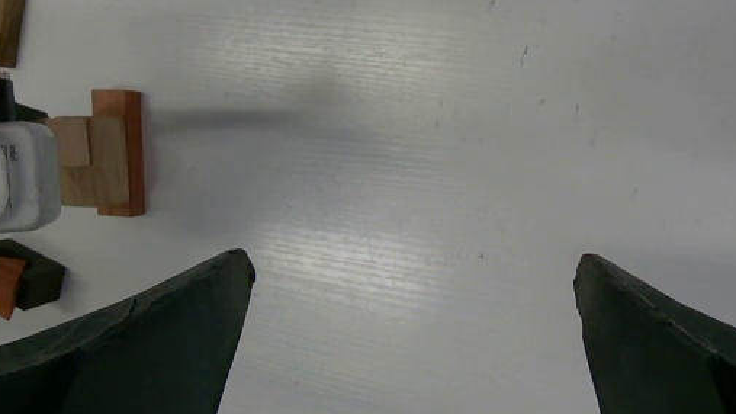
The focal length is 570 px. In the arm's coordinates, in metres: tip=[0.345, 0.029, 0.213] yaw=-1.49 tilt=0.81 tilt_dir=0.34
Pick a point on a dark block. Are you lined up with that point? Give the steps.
Dark block: pixel (44, 276)
Spot straight below the gripper: (514, 191)
Offset right in the image ≈ -0.350 m
Offset up in the image ≈ -0.071 m
Image right, in the arm's axes = (cos(yaw), sin(yaw)) = (cos(-1.49), sin(-1.49)) = (0.081, -0.997)
Image up, in the arm's axes = (-sin(yaw), cos(yaw)) = (0.997, 0.081)
Move = offset right × image right + offset up × image up = -0.350 × (0.081, -0.997) + (-0.071) × (0.997, 0.081) = (-0.099, 0.343) m
Goal = tip + move = (0.345, 0.029) + (-0.099, 0.343) = (0.246, 0.372) m
Distance to move = √((-0.099)² + 0.343²) = 0.357 m
Lined up (within 0.02 m)? 0.357 ≥ 0.02, so no
